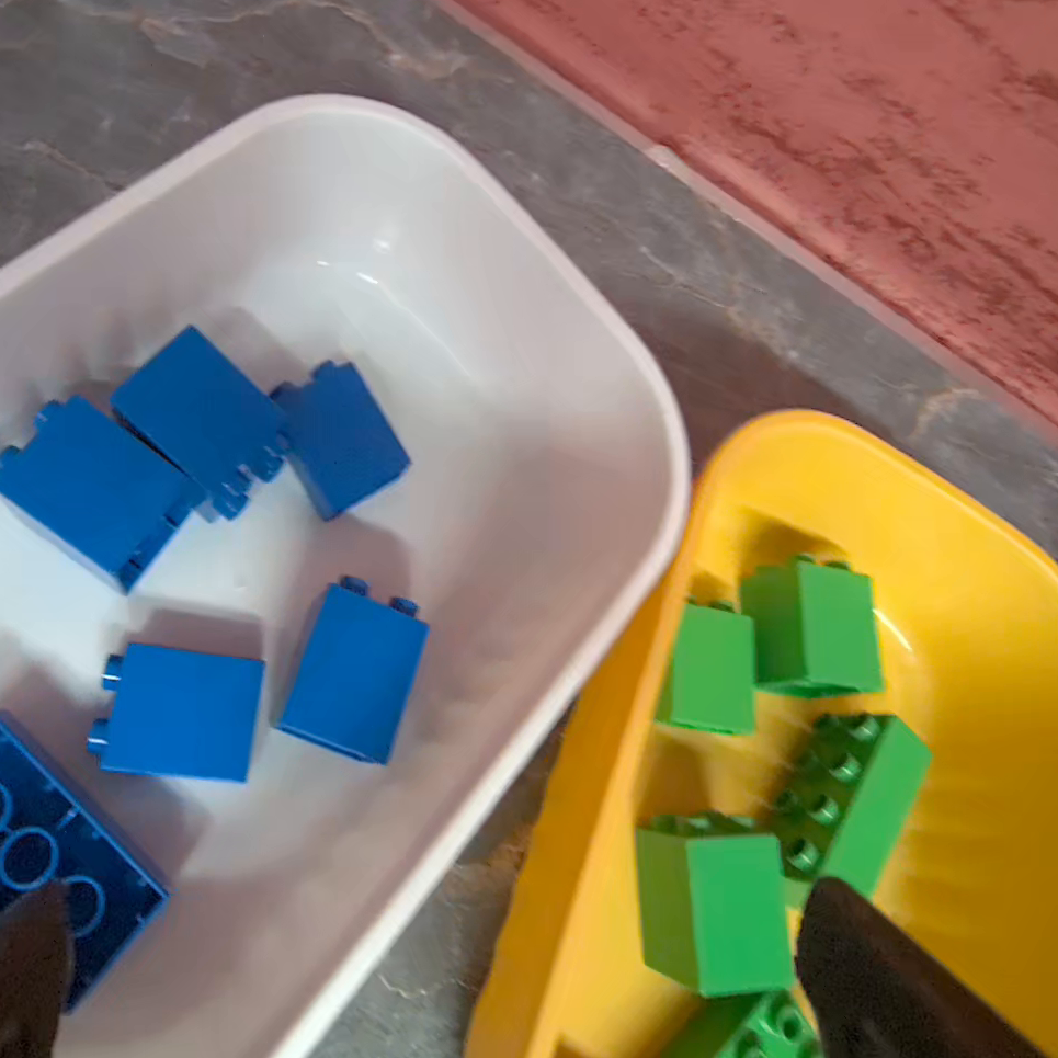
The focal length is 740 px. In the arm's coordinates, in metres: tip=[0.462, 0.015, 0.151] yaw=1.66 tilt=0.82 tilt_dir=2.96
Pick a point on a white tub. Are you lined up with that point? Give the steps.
White tub: at (117, 216)
Going straight down, the gripper lands at: (298, 836)
Offset right in the image ≈ -0.061 m
Offset up in the image ≈ 0.141 m
Image right, in the arm's axes = (cos(yaw), sin(yaw)) = (cos(1.66), sin(1.66)) = (-0.089, 0.996)
Image up, in the arm's axes = (-sin(yaw), cos(yaw)) = (-0.996, -0.089)
Move = offset right × image right + offset up × image up = -0.061 × (-0.089, 0.996) + 0.141 × (-0.996, -0.089) = (-0.135, -0.073) m
Goal = tip + move = (0.462, 0.015) + (-0.135, -0.073) = (0.327, -0.058) m
Distance to move = √((-0.135)² + (-0.073)²) = 0.153 m
Lined up (within 0.02 m)? 0.153 ≥ 0.02, so no
